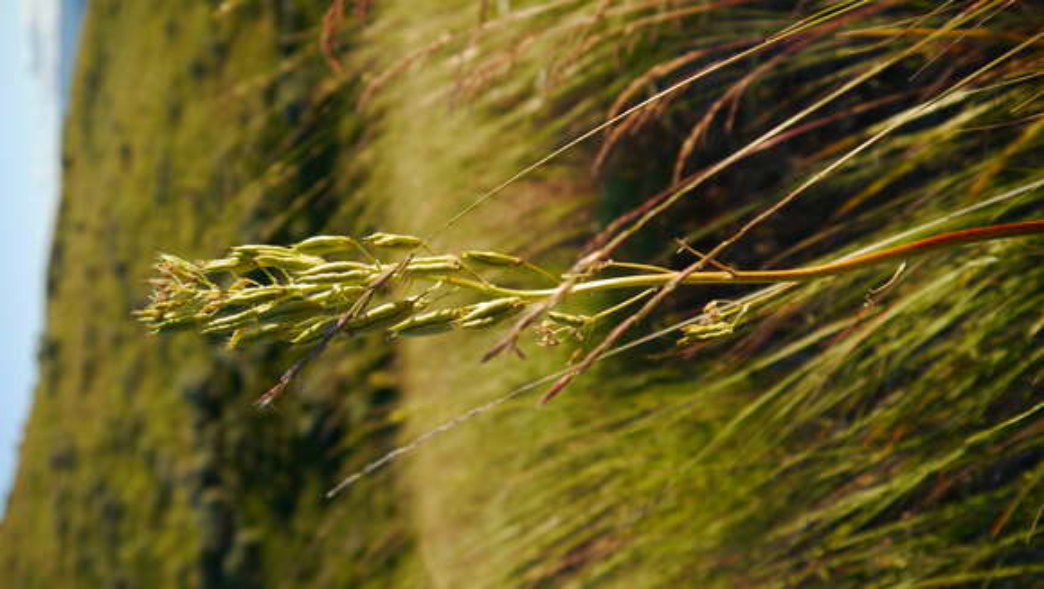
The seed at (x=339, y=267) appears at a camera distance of 30.5 cm.
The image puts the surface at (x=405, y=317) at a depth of 31.4 cm.
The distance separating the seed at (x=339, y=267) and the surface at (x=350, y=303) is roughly 1.0 cm.
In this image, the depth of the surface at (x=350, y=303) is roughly 31.1 cm.
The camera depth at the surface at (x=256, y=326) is 30.8 cm.
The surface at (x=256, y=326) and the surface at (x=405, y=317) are 3.6 cm apart.
